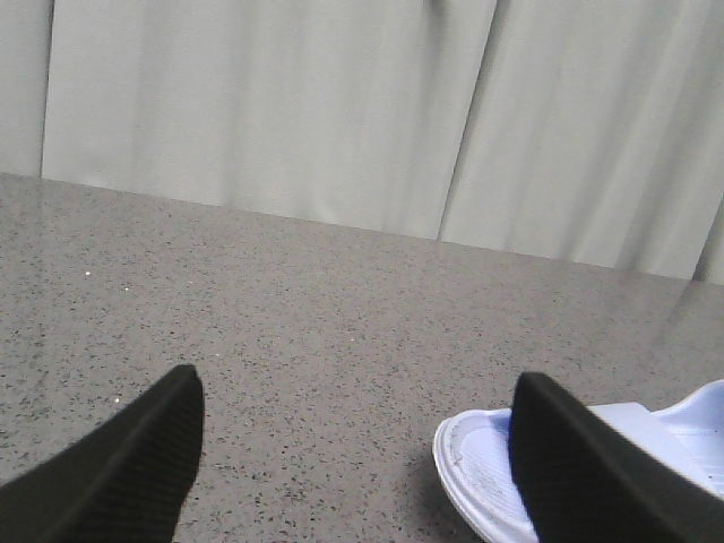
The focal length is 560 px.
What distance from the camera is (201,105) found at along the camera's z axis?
0.566m

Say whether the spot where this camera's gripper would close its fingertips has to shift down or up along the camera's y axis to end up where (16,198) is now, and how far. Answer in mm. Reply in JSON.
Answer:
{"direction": "up", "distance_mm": 78}

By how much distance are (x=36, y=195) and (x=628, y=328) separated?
0.586 m

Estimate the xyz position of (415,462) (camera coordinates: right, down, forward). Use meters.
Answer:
(0.030, 0.119, 0.313)

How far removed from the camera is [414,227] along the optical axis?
677mm

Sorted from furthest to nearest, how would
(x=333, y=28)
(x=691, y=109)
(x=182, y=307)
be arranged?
(x=691, y=109)
(x=333, y=28)
(x=182, y=307)

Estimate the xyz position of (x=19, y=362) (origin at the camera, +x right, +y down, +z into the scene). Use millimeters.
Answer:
(-190, 63, 312)

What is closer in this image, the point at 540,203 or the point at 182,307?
the point at 182,307

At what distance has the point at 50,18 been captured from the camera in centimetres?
51.1

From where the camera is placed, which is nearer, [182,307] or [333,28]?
[182,307]

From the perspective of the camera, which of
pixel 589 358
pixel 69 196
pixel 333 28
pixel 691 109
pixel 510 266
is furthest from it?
pixel 691 109

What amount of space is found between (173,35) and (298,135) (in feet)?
0.511

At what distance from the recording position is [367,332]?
434 millimetres

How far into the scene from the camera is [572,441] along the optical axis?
89mm

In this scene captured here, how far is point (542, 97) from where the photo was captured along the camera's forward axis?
0.641m

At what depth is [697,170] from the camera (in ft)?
2.369

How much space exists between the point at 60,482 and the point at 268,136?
0.566 metres

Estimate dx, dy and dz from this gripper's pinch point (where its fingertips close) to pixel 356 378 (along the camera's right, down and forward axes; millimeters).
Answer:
(-4, 54, 258)

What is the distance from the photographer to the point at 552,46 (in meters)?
0.618

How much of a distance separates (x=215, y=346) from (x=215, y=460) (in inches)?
3.94

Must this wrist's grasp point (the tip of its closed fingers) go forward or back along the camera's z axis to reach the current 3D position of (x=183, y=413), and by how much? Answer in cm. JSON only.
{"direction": "back", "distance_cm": 1.8}

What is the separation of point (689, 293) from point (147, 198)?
66.6 cm

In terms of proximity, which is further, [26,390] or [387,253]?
[387,253]

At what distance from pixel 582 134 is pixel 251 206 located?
0.409 meters

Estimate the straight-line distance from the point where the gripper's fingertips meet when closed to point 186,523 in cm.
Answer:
17.2

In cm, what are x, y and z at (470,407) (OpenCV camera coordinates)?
(7.2, 10.6, 37.4)

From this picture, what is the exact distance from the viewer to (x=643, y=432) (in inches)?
12.14
